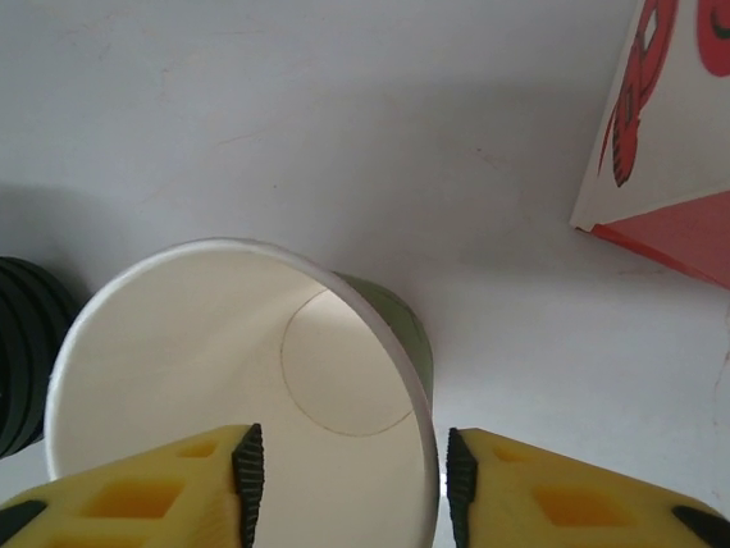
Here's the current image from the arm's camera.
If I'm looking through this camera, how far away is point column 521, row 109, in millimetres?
About 188 millimetres from the camera.

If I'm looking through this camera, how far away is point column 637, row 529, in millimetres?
About 61 millimetres from the camera.

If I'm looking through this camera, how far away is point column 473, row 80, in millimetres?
About 192 millimetres from the camera.

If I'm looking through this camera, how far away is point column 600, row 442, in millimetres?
About 185 millimetres from the camera.

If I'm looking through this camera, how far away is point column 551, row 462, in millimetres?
About 77 millimetres from the camera.

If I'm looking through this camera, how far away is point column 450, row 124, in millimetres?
About 195 millimetres from the camera.

